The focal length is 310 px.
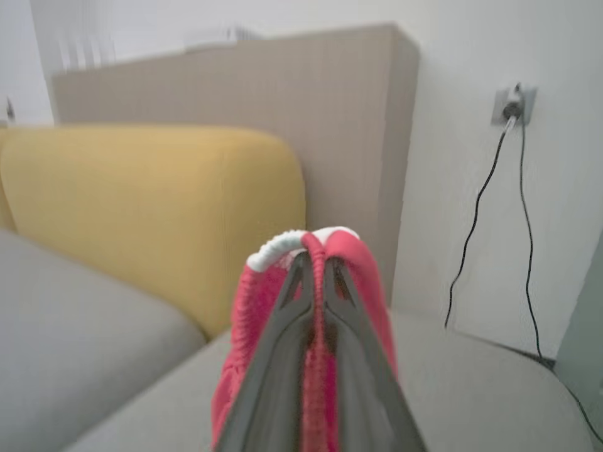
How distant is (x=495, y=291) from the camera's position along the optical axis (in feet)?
2.915

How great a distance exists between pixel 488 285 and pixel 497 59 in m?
0.621

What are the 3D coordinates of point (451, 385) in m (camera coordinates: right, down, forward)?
(0.190, 0.203, 0.367)

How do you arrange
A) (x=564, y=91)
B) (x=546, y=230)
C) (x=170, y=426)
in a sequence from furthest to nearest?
1. (x=546, y=230)
2. (x=564, y=91)
3. (x=170, y=426)

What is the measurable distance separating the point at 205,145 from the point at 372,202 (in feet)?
1.299

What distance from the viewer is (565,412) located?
356 millimetres

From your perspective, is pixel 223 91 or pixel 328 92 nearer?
pixel 328 92

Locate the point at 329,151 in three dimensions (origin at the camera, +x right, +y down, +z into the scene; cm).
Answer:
(6.7, -17.8, 74.1)

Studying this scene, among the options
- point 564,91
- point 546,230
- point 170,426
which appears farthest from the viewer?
point 546,230

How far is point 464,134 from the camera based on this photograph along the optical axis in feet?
2.667

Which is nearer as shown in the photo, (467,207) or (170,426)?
(170,426)

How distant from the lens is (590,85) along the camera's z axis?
25.98 inches

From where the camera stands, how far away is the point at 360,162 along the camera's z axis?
715 mm

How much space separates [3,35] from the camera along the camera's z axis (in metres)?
1.332

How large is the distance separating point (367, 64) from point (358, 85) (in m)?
0.043

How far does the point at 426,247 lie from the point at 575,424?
0.638 meters

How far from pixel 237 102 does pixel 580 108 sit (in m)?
0.842

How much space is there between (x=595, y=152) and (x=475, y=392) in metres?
0.705

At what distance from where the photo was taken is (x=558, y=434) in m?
0.326

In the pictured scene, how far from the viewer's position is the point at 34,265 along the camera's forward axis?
61.3cm

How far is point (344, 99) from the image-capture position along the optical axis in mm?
690

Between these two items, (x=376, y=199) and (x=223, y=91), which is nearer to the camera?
(x=376, y=199)

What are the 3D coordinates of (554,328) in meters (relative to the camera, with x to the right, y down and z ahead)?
(0.750, 0.303, 0.840)
